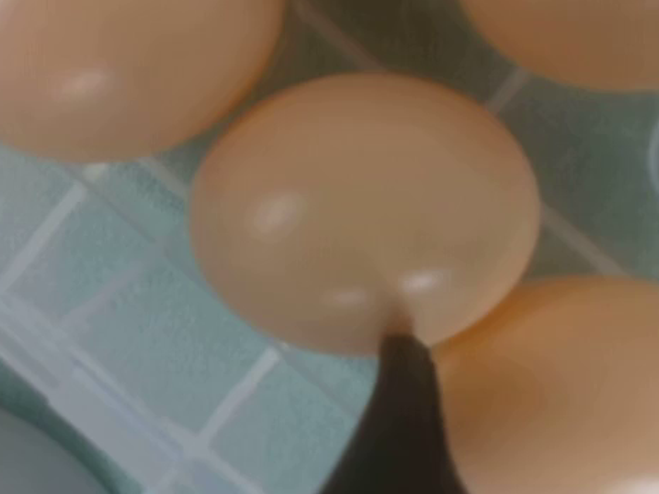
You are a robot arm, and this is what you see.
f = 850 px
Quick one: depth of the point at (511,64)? 13.9 centimetres
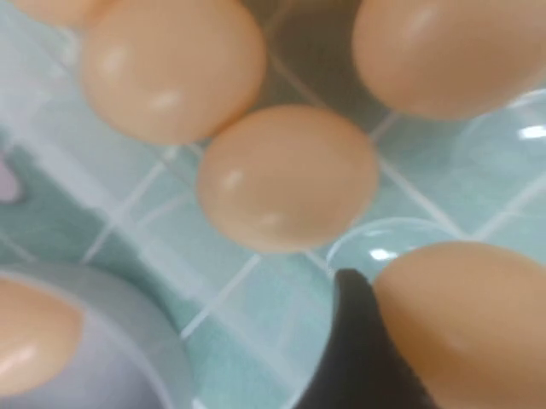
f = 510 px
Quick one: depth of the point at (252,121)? 13.8 centimetres
